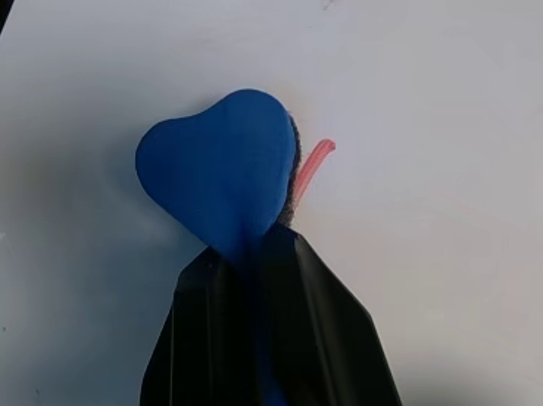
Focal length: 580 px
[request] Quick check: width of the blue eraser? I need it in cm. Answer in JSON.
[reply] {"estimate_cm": 3.2}
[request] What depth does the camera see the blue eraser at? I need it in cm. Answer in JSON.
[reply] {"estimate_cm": 12.7}
